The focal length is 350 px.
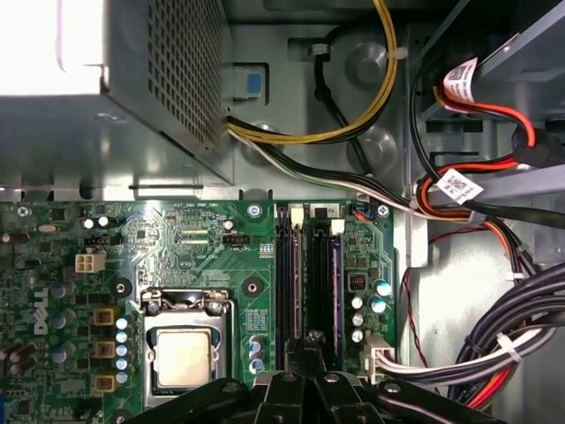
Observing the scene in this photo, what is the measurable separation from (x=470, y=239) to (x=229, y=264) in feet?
0.479

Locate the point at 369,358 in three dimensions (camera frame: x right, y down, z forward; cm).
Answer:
(4.5, 7.2, 17.7)

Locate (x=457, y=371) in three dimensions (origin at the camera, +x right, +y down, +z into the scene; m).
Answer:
(0.075, 0.066, 0.147)

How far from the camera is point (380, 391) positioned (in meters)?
0.101

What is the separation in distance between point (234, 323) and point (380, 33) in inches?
7.53

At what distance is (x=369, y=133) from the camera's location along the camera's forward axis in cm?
20.9

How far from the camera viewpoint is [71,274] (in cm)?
19.4

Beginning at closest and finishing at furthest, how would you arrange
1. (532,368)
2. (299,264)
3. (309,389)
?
(309,389)
(299,264)
(532,368)

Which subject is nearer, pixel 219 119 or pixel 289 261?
pixel 219 119

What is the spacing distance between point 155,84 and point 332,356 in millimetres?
153

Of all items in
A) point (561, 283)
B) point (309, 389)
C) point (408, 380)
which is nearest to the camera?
point (309, 389)

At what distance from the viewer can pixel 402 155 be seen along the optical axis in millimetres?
208

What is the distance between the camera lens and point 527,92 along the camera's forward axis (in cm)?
15.9

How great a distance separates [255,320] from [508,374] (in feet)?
0.399

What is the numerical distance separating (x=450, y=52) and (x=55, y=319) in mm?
237

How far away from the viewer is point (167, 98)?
0.294 feet

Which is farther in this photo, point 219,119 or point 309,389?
point 219,119

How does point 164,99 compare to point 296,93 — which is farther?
point 296,93

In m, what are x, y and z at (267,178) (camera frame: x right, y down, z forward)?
(-0.008, -0.023, 0.209)

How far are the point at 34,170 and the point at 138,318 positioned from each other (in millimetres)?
95

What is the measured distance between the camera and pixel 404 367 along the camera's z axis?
0.533 ft

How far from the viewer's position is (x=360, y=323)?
0.610 feet

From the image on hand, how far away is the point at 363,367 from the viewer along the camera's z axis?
0.603 feet
